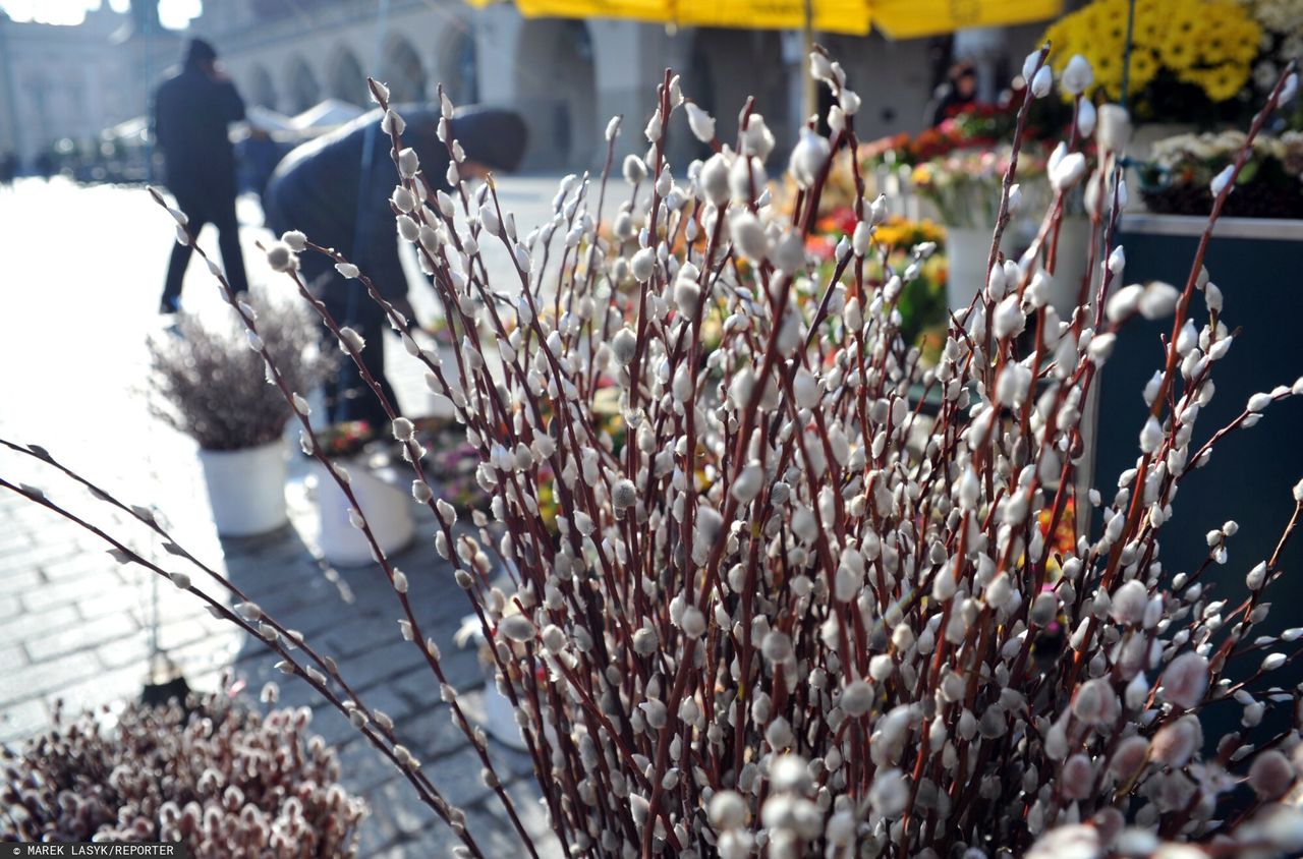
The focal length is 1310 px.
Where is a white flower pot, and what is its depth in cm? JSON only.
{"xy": [372, 506], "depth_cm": 356.7}
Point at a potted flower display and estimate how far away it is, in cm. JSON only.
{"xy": [236, 405], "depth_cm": 363.4}
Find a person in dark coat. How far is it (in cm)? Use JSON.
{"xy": [367, 228], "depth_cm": 377.7}
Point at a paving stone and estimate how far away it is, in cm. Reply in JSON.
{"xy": [82, 636], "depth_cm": 323.9}
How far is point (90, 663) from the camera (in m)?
3.12
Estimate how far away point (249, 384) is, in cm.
364.4
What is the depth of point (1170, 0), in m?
3.19
